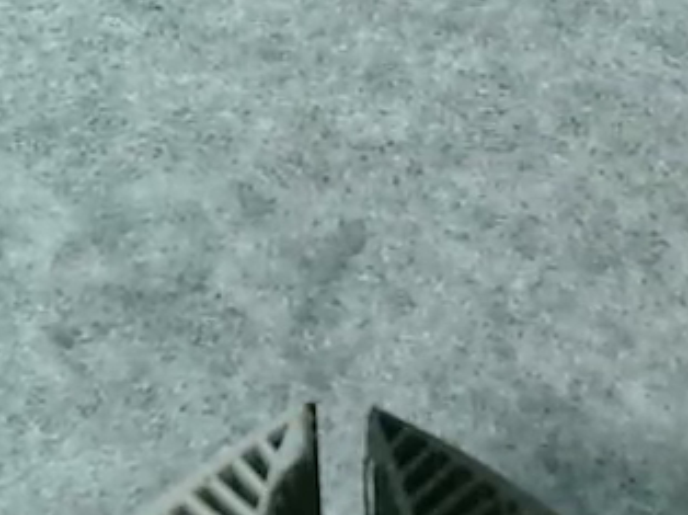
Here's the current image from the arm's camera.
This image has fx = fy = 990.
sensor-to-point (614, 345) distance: 165 mm.
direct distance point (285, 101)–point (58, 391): 67 mm.
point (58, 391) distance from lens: 171 mm.
